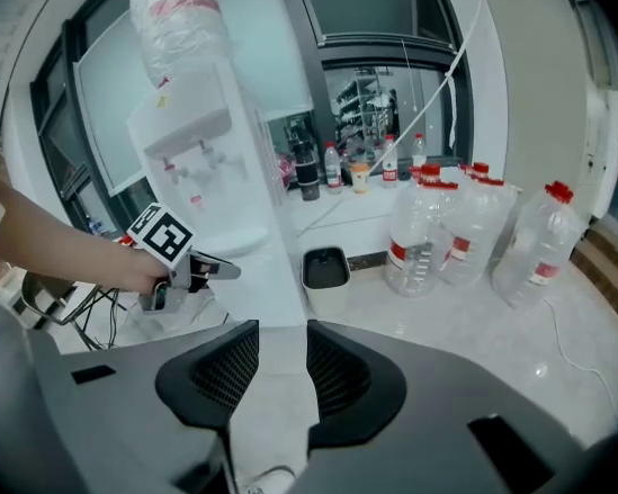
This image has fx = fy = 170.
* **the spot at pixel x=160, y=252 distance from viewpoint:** 0.172 m
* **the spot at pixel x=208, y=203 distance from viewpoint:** 0.376 m
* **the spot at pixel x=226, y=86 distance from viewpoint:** 0.213 m
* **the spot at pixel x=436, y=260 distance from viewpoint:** 0.544 m
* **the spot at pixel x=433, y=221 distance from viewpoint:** 0.481 m
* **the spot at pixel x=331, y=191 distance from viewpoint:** 0.750 m
